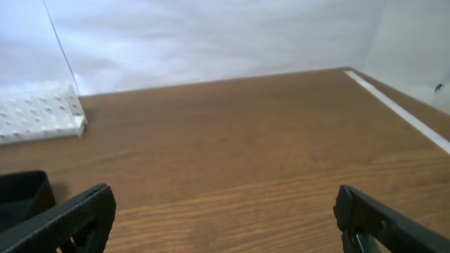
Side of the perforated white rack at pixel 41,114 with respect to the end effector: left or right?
Left, judging by the image.
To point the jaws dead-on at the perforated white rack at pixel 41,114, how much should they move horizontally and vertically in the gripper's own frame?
Go 32.3 centimeters to the left and 9.3 centimeters down.
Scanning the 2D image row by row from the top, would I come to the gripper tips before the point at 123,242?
Yes.
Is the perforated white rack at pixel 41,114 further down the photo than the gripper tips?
No.
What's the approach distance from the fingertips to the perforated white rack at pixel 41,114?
Roughly 28.2 centimeters ahead of the tips.
